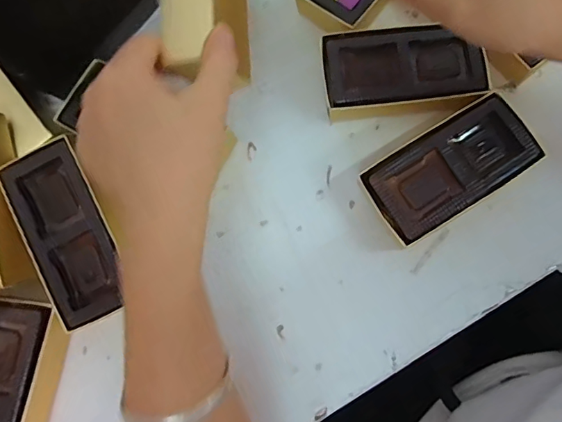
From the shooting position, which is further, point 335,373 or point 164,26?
point 335,373

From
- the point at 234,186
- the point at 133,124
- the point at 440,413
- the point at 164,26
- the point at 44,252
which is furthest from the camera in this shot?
the point at 440,413

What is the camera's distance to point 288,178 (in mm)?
356

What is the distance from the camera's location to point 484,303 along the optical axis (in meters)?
0.325

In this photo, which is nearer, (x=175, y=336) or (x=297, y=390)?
(x=175, y=336)

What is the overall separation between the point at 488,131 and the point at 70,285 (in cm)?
29.2

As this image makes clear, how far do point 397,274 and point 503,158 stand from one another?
0.349 feet

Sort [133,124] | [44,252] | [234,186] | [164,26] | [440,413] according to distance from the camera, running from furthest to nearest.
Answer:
[440,413]
[234,186]
[44,252]
[164,26]
[133,124]

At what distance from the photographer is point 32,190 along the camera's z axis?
0.330 m

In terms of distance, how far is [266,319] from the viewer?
341mm

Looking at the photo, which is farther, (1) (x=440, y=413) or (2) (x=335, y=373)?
(1) (x=440, y=413)

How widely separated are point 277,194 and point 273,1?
0.163 meters

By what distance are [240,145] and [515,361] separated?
1.032 ft

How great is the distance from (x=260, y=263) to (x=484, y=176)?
164mm

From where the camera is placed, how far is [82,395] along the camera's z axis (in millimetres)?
354

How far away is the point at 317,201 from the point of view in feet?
1.149

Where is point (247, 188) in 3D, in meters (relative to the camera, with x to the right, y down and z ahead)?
(-0.023, -0.018, 0.358)

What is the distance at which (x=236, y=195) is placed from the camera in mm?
358

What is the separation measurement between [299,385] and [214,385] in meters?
0.084

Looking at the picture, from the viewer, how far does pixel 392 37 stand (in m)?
0.323

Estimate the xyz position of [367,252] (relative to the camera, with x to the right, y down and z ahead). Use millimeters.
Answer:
(62, 28, 339)

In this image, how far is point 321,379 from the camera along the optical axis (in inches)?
13.08

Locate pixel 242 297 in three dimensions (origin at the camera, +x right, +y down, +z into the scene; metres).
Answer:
(-0.025, 0.057, 0.344)
